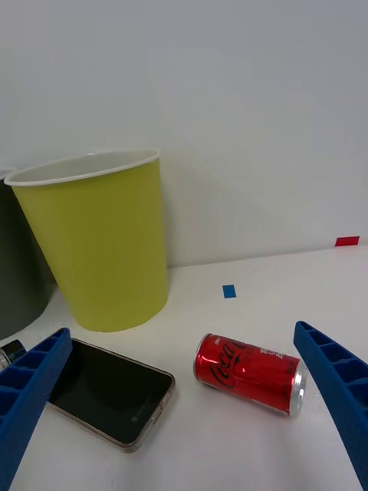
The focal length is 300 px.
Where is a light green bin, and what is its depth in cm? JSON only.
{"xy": [100, 245], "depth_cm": 37.4}
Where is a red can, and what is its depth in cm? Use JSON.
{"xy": [250, 374], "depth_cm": 28.7}
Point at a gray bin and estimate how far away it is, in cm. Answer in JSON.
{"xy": [20, 268], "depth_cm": 45.1}
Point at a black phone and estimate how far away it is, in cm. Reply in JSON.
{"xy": [108, 392], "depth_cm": 29.5}
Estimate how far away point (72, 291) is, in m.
0.416
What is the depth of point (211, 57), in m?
0.435
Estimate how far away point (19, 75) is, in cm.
44.9
